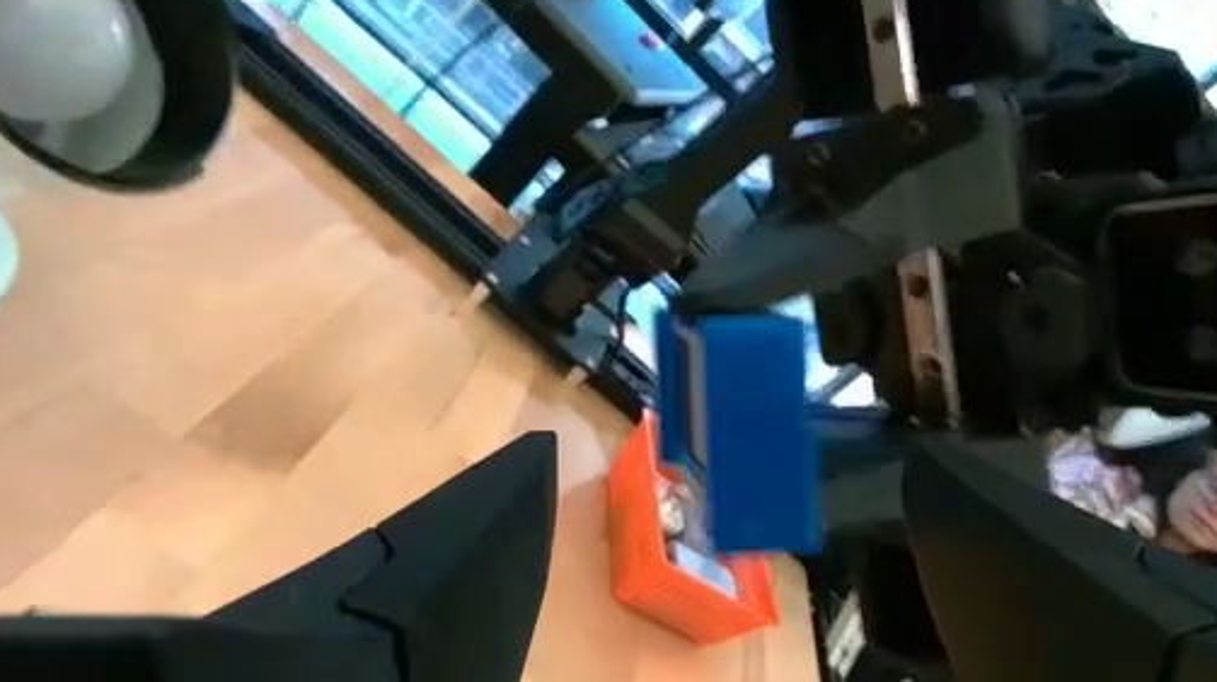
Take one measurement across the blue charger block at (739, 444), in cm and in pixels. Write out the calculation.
Physical size ≈ 3.5 cm
Endpoints: (735, 315), (743, 552)
Size in pixels = √((743 − 735)² + (552 − 315)²) = 237 px
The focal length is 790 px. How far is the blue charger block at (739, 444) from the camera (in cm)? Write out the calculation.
Distance = focal length × physical size / size in pixels = 790 × 3.5 / 237 = 11.7 cm
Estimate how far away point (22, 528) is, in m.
0.289
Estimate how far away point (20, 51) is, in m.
0.250
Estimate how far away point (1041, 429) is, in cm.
18.2
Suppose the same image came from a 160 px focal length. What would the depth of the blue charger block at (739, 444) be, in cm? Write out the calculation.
Distance = focal length × physical size / size in pixels = 160 × 3.5 / 237 = 2.4 cm
